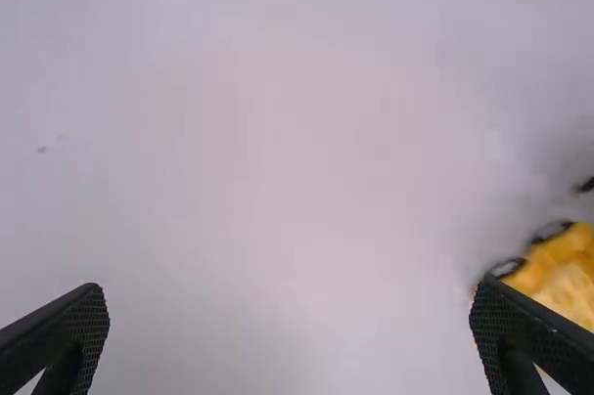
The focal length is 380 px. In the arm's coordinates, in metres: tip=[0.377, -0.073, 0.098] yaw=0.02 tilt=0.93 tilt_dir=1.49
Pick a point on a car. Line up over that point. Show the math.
Car: at (565, 283)
Where the gripper would land: (261, 331)
Offset right in the image ≈ 0.166 m
Offset up in the image ≈ 0.022 m
Image right, in the arm's axes = (cos(yaw), sin(yaw)) = (cos(0.02), sin(0.02)) = (1.000, 0.020)
Image up, in the arm's axes = (-sin(yaw), cos(yaw)) = (-0.020, 1.000)
Move = offset right × image right + offset up × image up = 0.166 × (1.000, 0.020) + 0.022 × (-0.020, 1.000) = (0.166, 0.025) m
Target = tip + move = (0.377, -0.073) + (0.166, 0.025) = (0.543, -0.048) m
Length of the move = √(0.166² + 0.025²) = 0.168 m
Lined up already (within 0.02 m)? 0.168 ≥ 0.02, so no
